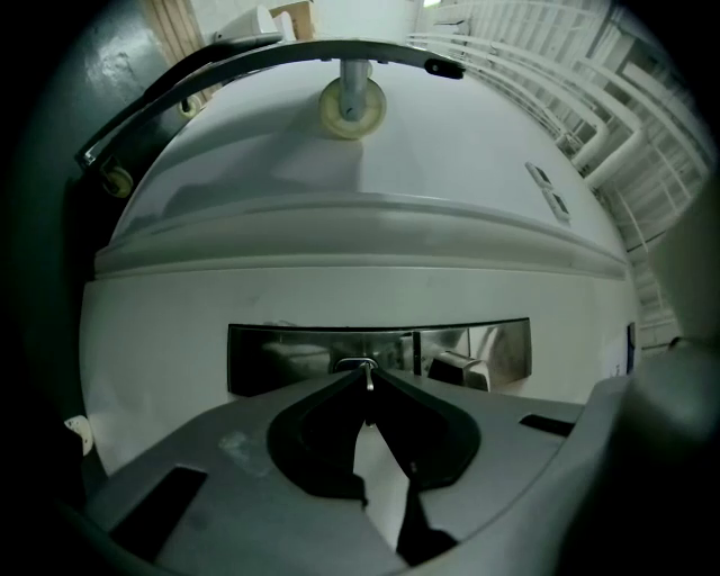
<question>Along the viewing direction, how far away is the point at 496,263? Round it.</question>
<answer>0.18m</answer>
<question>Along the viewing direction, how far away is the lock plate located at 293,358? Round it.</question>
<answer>0.13m</answer>
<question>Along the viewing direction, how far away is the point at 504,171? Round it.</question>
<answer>0.27m</answer>
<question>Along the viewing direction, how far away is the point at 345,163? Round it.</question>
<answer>0.25m</answer>
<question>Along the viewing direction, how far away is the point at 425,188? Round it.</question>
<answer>0.23m</answer>
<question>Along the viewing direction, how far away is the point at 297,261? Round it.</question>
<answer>0.17m</answer>
